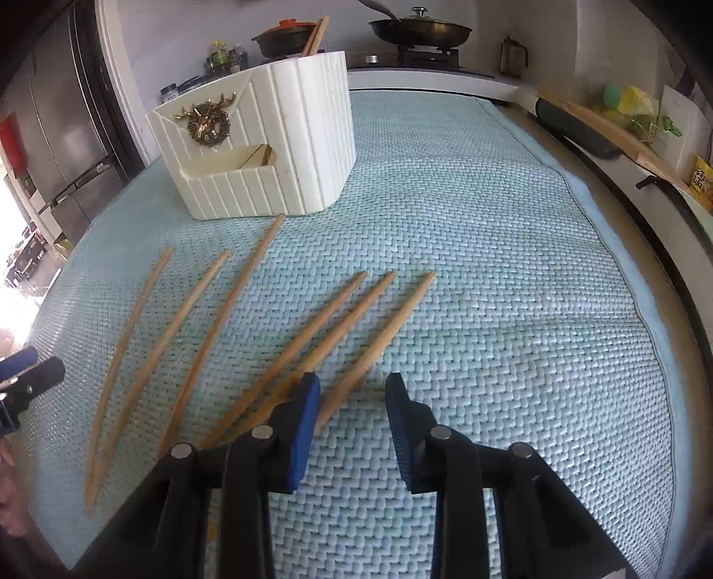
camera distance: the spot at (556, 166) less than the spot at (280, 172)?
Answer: no
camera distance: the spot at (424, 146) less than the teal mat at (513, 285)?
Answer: no
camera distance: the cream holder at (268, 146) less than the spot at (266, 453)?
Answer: no
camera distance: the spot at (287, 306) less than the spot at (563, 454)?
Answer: no
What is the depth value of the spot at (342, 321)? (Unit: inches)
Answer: 5.8
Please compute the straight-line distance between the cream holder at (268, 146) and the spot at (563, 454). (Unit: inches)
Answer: 10.2
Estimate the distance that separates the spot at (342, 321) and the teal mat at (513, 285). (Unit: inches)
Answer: 4.4
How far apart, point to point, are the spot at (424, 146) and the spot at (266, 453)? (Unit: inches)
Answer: 13.3
